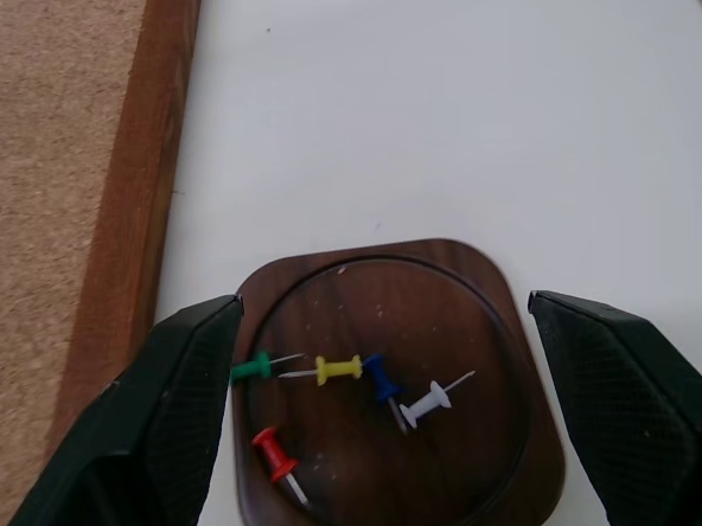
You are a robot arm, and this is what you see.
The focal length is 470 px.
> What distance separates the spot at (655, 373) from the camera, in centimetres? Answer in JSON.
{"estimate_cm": 6.8}
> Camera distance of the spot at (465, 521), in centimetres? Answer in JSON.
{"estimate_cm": 12.2}
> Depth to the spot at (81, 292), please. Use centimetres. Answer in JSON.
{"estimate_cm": 14.2}
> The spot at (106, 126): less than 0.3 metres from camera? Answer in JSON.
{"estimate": true}
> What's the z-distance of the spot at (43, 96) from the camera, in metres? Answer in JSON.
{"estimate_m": 0.176}
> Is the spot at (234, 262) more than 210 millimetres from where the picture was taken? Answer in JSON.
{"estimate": false}
